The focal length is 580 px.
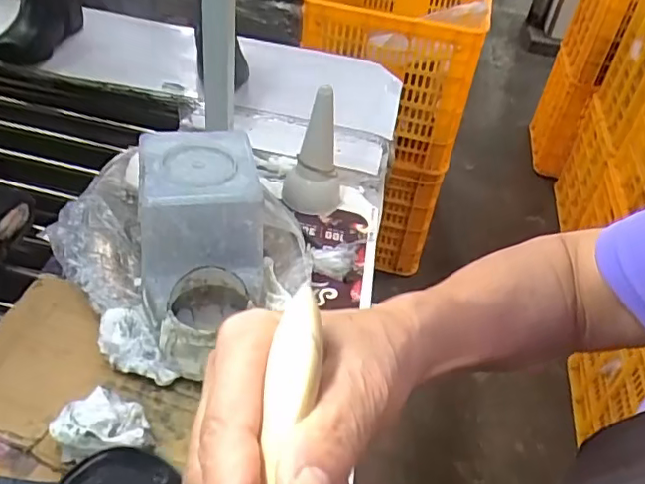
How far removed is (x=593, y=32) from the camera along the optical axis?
6.224ft

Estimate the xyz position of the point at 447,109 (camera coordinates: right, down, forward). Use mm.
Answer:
(283, -301, 1311)

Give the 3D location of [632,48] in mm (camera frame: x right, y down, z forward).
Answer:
(894, -559, 1663)

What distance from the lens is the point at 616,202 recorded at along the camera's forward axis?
1531 mm

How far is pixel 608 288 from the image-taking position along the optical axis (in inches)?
13.67

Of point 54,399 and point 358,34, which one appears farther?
point 358,34

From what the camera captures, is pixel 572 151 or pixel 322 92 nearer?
pixel 322 92

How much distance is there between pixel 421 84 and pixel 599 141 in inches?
31.20

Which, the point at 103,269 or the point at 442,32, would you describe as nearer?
the point at 103,269

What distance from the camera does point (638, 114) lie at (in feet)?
5.09

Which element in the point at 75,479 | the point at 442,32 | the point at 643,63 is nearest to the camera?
the point at 75,479

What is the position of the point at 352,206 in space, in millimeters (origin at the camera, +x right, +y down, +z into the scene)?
(37, -43, 706)

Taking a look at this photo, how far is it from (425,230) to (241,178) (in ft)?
4.08

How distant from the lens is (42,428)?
1.389ft

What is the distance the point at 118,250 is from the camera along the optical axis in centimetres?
56.7

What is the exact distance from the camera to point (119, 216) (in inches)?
23.71

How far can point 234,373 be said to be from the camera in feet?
0.61

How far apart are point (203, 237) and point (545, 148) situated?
208.6 cm

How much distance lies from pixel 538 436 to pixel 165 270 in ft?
3.92

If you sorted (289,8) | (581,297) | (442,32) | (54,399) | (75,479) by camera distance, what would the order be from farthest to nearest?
(289,8) > (442,32) > (54,399) > (581,297) > (75,479)

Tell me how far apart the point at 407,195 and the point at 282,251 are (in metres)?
1.01

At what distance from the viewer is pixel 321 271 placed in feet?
1.94

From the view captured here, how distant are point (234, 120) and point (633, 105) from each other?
4.139 feet
